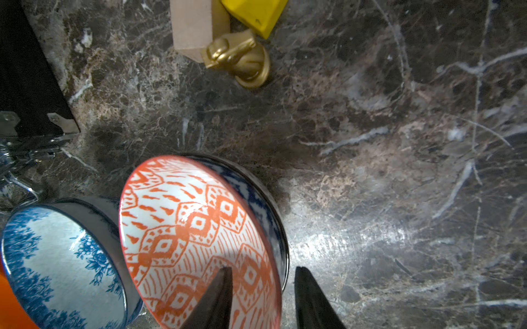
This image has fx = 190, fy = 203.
Is it the orange-geometric bowl at (193, 227) or the yellow block at (254, 12) that's closer to the gripper fingers? Answer in JSON.
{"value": "orange-geometric bowl"}
In the gripper's frame, what is the left/right and up/down move toward the tan block at (192, 25) in cm? Answer in JSON. Positive means right and down.
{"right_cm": -4.6, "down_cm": -11.2}
What's the distance to the tan block at (192, 25) from the camera position in cm? Answer in JSON.
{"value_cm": 12.1}
